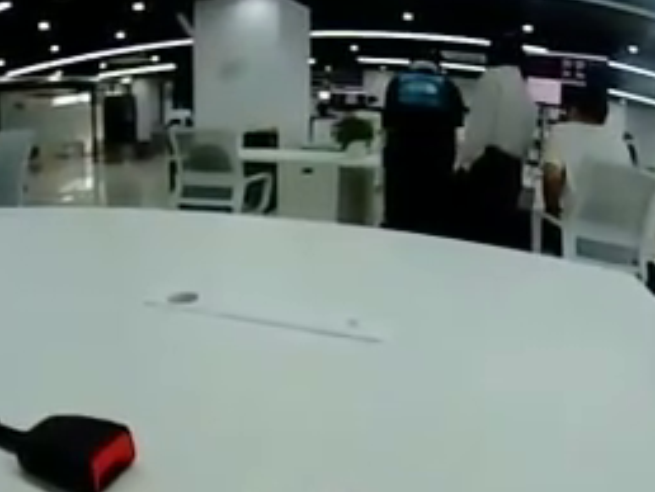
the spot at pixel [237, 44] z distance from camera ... 224.7 inches
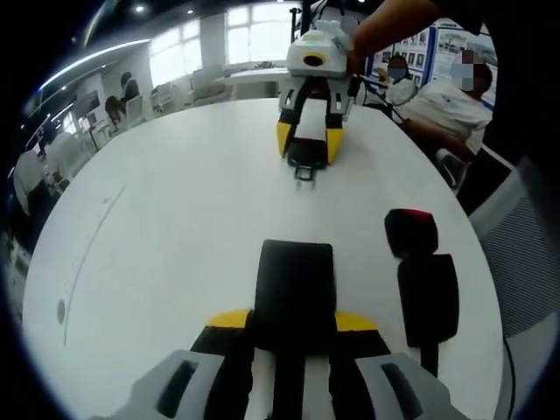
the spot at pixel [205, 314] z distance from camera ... 4.9 inches
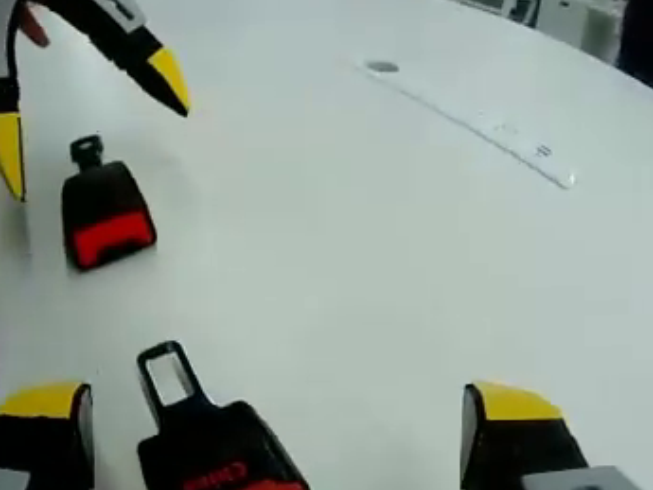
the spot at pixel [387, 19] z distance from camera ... 25.0 inches
